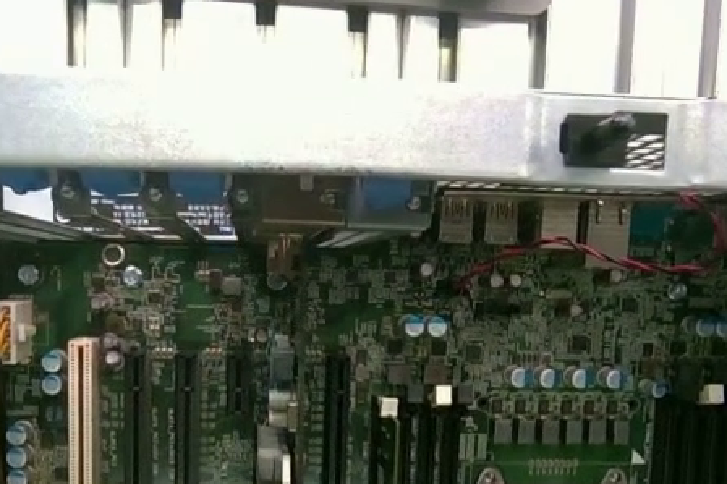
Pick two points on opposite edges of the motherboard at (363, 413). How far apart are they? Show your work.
True size ≈ 27.5 cm
Opposite edges: (6, 406), (655, 420)
Size in the image = √((655 - 6)² + (420 - 406)²) = 649 px
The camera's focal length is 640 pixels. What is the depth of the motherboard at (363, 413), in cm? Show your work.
Distance = focal length · true size / size in the image = 640 · 27.5 / 649 = 27.1 cm
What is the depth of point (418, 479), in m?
0.269
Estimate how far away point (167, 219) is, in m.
0.156
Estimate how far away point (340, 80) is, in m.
0.109
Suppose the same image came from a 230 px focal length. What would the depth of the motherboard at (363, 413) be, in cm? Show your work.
Distance = focal length · true size / size in the image = 230 · 27.5 / 649 = 9.7 cm
